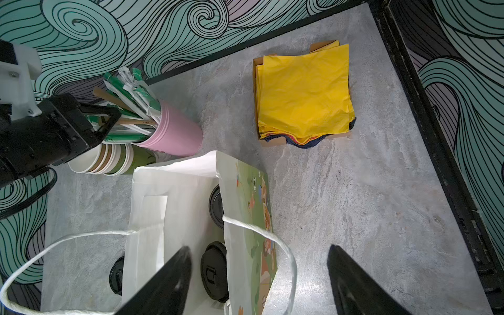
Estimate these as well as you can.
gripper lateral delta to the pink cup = left 0.19 meters
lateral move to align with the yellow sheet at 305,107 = right 0.11 meters
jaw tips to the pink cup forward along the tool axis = 0.33 meters
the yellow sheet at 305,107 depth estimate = 0.41 meters
